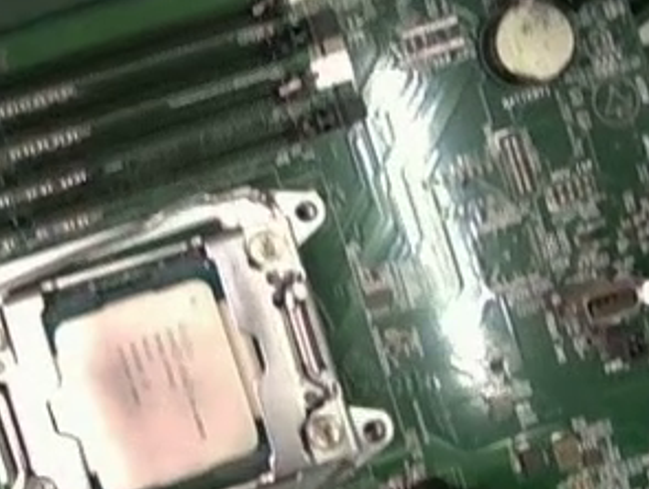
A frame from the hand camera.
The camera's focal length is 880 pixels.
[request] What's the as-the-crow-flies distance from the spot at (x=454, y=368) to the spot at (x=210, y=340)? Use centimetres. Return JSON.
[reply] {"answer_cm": 6.2}
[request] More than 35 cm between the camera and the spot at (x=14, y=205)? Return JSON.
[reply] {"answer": false}
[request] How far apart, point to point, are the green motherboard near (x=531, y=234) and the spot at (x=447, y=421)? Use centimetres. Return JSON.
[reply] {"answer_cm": 5.1}
